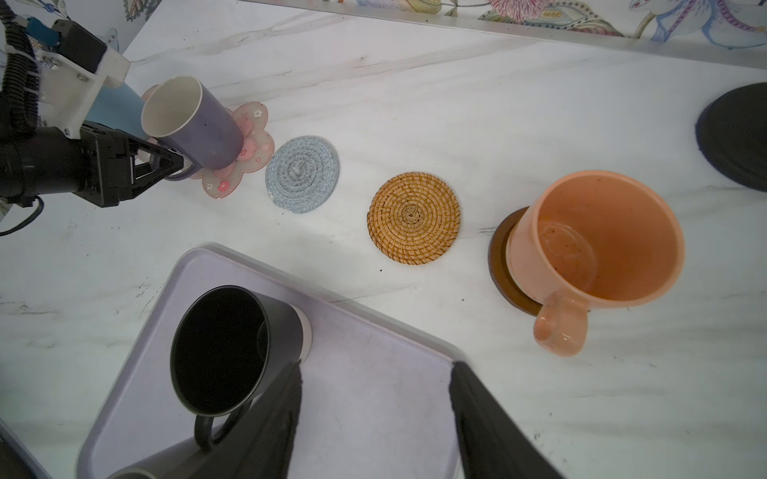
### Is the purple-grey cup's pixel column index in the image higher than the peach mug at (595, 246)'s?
No.

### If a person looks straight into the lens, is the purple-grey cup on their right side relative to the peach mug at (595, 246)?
Yes.

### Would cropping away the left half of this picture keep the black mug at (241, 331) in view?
No.

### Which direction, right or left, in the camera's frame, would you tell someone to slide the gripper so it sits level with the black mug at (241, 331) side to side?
Left.

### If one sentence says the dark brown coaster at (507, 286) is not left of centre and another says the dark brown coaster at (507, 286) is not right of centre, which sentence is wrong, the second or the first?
The second.

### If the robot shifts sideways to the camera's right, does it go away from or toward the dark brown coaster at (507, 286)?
Toward.

